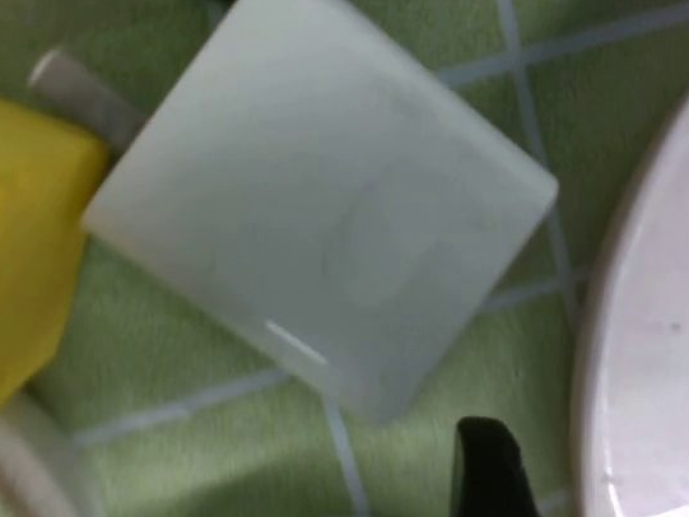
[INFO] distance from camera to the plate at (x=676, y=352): 16 cm.
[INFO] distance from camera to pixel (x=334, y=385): 14 cm.
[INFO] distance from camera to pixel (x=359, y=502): 16 cm.
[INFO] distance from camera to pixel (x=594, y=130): 16 cm.
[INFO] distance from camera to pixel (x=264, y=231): 13 cm.
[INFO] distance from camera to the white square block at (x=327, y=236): 13 cm.
